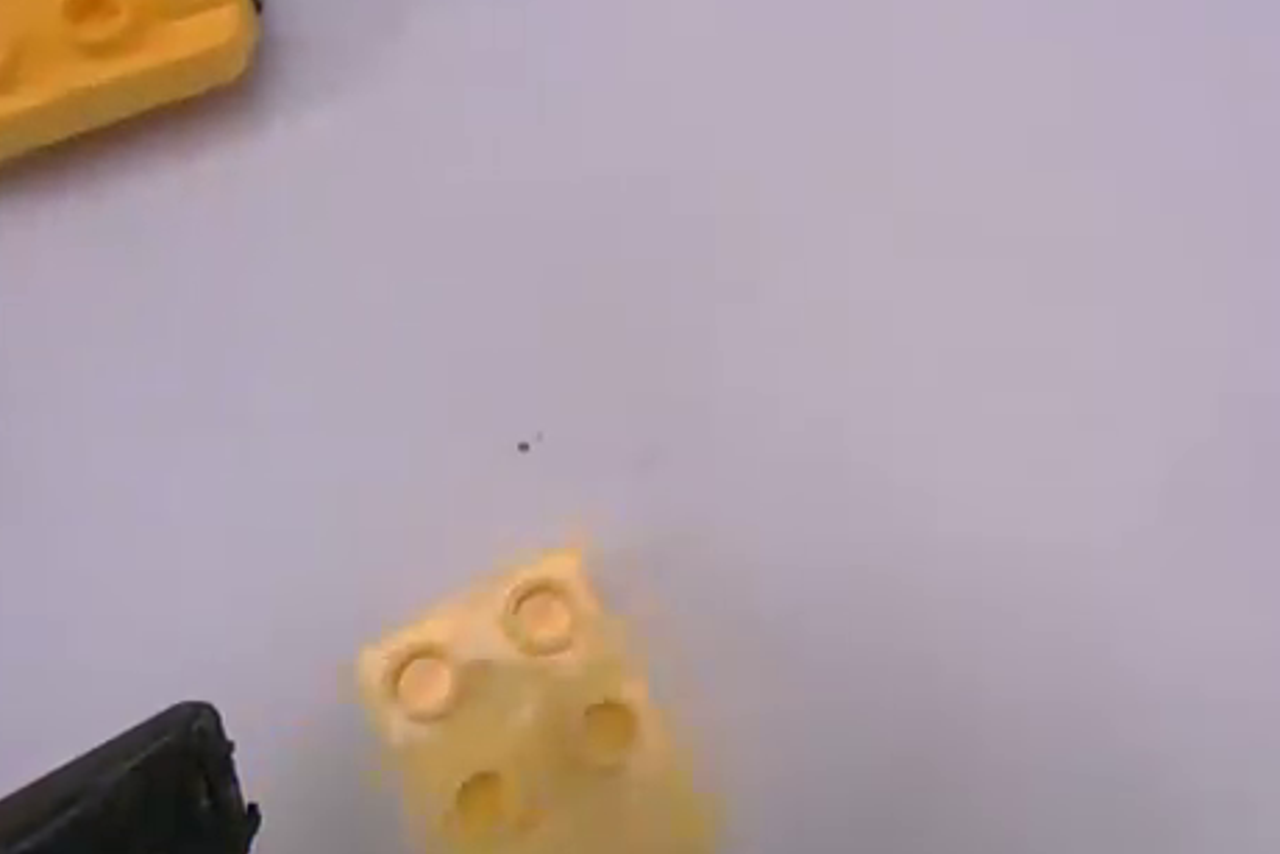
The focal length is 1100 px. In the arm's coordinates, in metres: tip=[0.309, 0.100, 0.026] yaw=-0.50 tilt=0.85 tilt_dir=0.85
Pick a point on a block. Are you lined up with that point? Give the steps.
Block: pixel (566, 819)
Going straight down, the gripper lands at: (685, 769)
Offset right in the image: about -0.015 m
Offset up in the image: about -0.006 m
Image right, in the arm's axes = (cos(yaw), sin(yaw)) = (cos(-0.50), sin(-0.50)) = (0.878, -0.479)
Image up, in the arm's axes = (-sin(yaw), cos(yaw)) = (0.479, 0.878)
Move = offset right * image right + offset up * image up = -0.015 * (0.878, -0.479) + (-0.006) * (0.479, 0.878) = (-0.016, 0.002) m
Target = tip + move = (0.309, 0.100) + (-0.016, 0.002) = (0.293, 0.102) m
Distance to move = sqrt((-0.016)^2 + 0.002^2) = 0.016 m
Lined up (within 0.02 m)? 0.016 < 0.02, so yes
